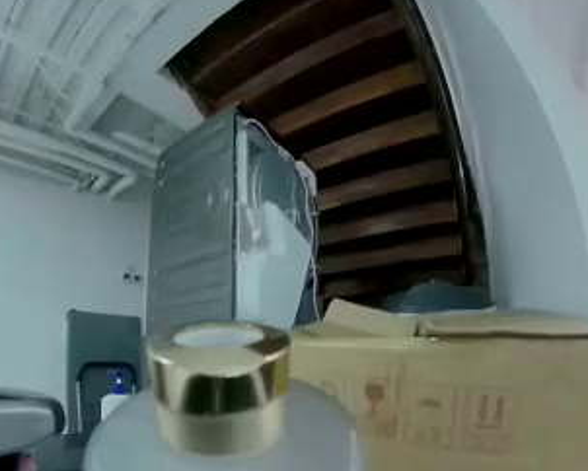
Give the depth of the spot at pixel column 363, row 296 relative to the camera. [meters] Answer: The depth is 2.547 meters.
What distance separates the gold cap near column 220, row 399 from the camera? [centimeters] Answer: Depth: 4.8 centimeters.
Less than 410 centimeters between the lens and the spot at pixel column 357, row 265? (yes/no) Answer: yes
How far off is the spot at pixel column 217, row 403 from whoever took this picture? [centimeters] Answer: About 4.8 centimeters from the camera.
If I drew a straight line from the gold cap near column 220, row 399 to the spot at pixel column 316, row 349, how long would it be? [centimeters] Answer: Straight line: 32.2 centimeters.
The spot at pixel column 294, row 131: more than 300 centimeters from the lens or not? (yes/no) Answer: no
